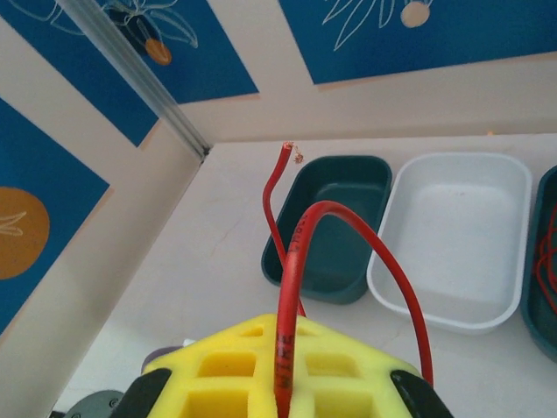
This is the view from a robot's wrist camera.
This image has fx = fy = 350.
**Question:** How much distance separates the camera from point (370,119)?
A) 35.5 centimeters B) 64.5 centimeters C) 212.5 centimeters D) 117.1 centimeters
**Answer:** B

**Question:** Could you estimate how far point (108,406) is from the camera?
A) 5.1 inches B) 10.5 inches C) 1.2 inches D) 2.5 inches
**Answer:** B

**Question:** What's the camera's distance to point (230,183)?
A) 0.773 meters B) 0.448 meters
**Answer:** A

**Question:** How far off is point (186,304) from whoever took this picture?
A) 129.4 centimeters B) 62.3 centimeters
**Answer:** B

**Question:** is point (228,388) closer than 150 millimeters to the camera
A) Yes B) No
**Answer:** A

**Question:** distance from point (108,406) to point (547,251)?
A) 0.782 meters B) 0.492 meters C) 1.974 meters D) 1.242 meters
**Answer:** B

